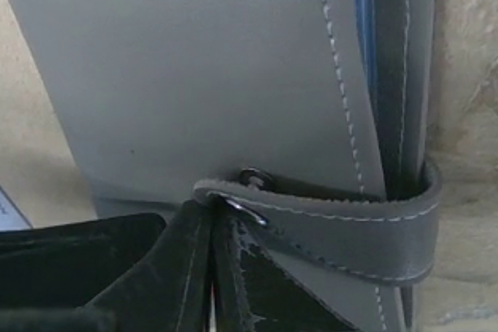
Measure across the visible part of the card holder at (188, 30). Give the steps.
True size: about 7.3 cm
Edge pixels: (62, 127), (423, 138)
Size in pixels = sqrt((423 - 62)^2 + (138 - 127)^2) = 361 px
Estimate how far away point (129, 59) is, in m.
0.13
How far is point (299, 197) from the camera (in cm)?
12.4
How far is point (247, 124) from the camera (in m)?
0.12
